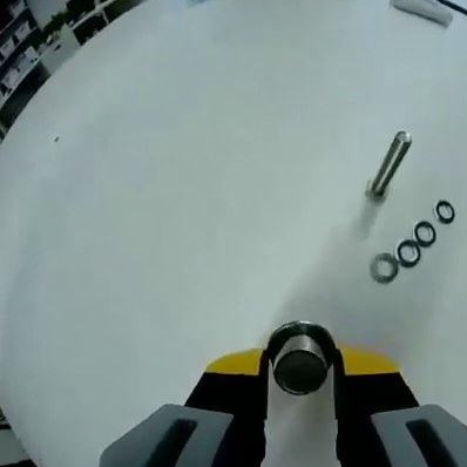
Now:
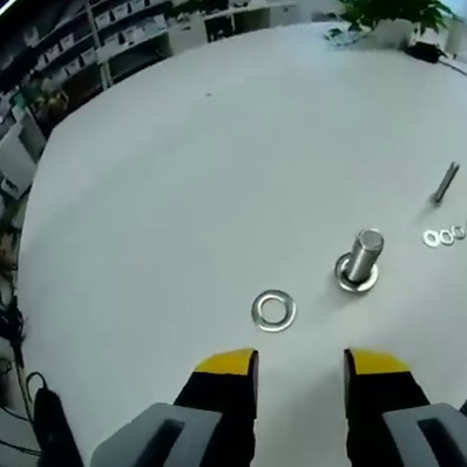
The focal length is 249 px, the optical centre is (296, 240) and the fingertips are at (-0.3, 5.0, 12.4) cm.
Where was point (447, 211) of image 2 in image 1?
[399, 200]
